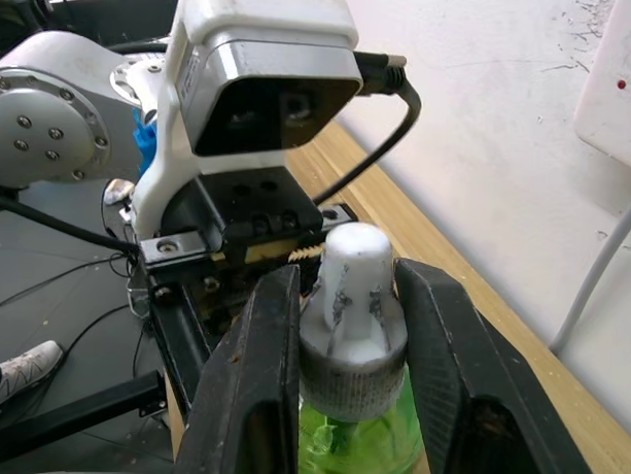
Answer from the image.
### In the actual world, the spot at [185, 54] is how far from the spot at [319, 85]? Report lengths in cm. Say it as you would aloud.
three centimetres

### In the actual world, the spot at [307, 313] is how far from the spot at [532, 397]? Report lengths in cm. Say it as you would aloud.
five centimetres

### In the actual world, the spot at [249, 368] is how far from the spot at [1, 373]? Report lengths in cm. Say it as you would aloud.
one hundred sixteen centimetres

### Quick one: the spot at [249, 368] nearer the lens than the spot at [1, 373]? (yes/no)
yes

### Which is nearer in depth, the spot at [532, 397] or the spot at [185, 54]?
the spot at [532, 397]

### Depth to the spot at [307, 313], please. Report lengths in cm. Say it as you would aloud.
nine centimetres

